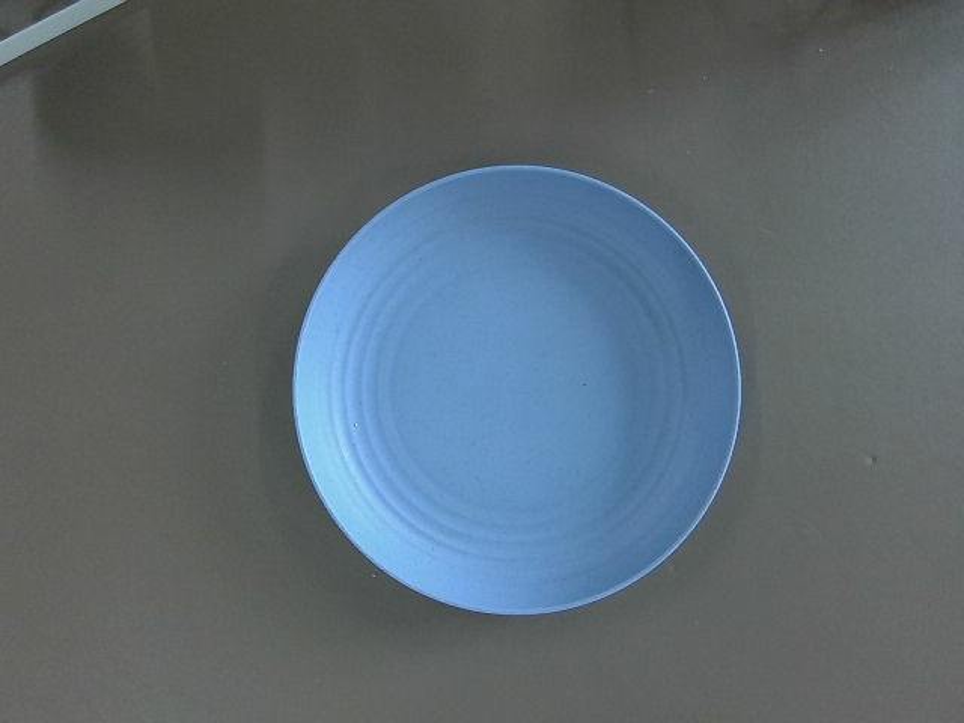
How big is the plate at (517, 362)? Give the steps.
Physical size ≈ 22.8 cm
Edge pixels: (517, 166), (517, 613)
Apparent size = 613 - 166 = 447 px
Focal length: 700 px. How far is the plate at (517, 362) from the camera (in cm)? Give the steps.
Distance = focal length × physical size / apparent size = 700 × 22.8 / 447 = 35.7 cm
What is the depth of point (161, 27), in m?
0.38
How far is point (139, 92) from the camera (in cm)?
38.0
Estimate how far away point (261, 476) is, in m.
0.37
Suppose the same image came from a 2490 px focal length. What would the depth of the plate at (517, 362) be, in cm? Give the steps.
Distance = focal length × physical size / apparent size = 2490 × 22.8 / 447 = 127.0 cm
